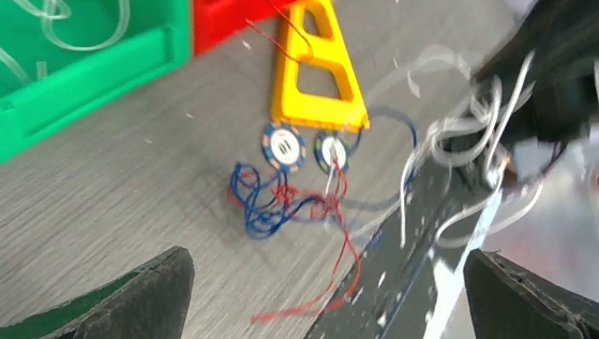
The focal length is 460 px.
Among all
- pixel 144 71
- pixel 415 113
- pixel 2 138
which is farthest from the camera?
pixel 415 113

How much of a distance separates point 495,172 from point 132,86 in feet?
1.527

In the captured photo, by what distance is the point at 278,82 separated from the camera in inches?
14.42

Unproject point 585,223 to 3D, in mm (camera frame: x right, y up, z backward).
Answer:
(497, -93, -754)

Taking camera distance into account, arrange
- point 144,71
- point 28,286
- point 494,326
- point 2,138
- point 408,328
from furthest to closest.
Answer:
point 408,328 > point 144,71 > point 28,286 > point 2,138 > point 494,326

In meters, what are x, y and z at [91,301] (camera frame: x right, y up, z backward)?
(-0.043, -0.027, -0.098)

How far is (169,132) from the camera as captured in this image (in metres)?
0.307

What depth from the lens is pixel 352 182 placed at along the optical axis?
403mm

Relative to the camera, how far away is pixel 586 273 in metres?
0.715

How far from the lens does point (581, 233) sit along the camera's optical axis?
0.730 meters

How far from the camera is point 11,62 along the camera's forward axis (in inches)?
9.94

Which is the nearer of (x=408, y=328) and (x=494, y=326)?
(x=494, y=326)

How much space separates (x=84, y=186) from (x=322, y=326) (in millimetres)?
193

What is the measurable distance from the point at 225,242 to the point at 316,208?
0.088m

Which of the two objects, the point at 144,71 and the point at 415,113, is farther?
the point at 415,113

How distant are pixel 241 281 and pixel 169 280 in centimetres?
19.2

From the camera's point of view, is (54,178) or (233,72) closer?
(54,178)

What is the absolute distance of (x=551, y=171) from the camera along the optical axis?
703 mm

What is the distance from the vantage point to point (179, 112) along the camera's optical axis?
12.38 inches

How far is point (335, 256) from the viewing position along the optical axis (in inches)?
14.70

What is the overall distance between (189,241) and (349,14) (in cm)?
27.6

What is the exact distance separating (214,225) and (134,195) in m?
0.055

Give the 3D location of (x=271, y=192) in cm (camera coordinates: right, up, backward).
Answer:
(-2.0, -1.7, -34.6)
